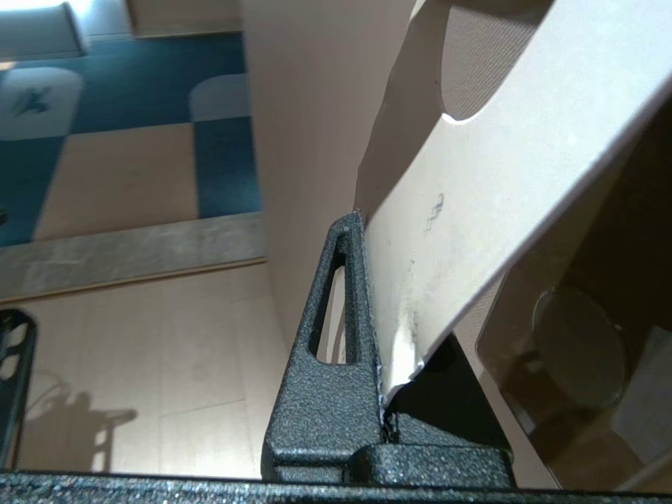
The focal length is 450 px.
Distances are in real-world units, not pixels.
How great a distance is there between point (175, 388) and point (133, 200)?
74.9cm

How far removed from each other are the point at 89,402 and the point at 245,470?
0.425 m

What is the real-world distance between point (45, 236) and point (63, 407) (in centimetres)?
62.0

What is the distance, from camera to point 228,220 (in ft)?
4.857

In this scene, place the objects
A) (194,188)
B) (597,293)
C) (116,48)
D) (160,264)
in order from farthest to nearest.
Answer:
(116,48) → (194,188) → (160,264) → (597,293)

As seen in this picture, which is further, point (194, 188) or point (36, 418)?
point (194, 188)

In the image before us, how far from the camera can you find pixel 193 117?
6.367ft

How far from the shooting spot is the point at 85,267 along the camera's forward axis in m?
1.324

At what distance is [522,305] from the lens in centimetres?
16.2

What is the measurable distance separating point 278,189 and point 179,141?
47.61 inches

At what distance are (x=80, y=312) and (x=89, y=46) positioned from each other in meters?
2.009

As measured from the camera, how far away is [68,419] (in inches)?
40.43

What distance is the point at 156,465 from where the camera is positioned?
95.4cm

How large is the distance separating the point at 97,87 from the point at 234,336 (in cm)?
169.4

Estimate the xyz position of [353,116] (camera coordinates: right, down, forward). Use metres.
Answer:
(0.012, -0.095, 0.320)

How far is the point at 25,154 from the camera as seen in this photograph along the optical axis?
1.758 meters

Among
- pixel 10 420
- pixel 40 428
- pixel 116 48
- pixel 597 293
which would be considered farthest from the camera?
pixel 116 48

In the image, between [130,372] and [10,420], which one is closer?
[10,420]

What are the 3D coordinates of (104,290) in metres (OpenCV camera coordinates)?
(-0.676, 0.111, 1.294)

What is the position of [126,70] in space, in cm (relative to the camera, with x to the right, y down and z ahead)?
(-108.8, -94.2, 230.4)

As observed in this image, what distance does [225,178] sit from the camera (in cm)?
162.1

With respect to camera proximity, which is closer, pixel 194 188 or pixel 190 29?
pixel 194 188

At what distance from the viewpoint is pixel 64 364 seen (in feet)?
3.703
